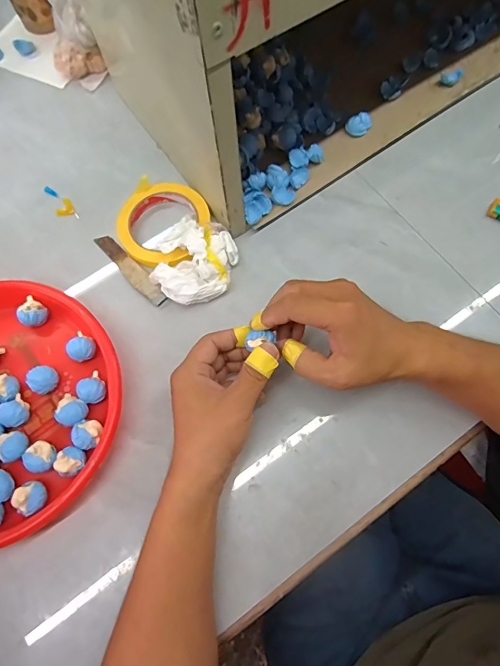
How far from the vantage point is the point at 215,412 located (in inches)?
13.31

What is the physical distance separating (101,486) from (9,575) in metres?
0.104

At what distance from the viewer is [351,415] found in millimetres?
408

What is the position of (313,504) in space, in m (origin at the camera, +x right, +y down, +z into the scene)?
(0.059, 0.161, 0.385)

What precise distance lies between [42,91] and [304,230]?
410 millimetres

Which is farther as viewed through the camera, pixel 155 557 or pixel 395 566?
pixel 395 566

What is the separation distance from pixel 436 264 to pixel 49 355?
16.98 inches

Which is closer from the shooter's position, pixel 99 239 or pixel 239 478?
pixel 239 478

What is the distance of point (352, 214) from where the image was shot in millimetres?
491

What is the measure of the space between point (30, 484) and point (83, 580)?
0.321 feet

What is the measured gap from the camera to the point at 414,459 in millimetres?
400

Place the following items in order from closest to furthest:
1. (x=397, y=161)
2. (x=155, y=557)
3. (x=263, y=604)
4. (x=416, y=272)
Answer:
(x=155, y=557)
(x=263, y=604)
(x=416, y=272)
(x=397, y=161)

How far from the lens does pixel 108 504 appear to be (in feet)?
1.302

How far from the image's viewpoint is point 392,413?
40.8 cm

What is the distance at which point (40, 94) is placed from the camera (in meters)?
0.570

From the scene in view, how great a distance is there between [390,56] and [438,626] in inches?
26.04

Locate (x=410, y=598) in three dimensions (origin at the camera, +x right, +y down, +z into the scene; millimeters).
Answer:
(176, 291, 447)

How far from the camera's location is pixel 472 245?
0.462 m

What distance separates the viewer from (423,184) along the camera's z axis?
49.6 cm

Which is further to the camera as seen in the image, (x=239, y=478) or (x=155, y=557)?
(x=239, y=478)

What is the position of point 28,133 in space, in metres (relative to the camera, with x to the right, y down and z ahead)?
(-0.288, -0.260, 0.553)

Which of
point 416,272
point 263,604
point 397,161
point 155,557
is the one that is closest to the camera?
point 155,557

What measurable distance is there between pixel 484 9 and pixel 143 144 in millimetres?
491
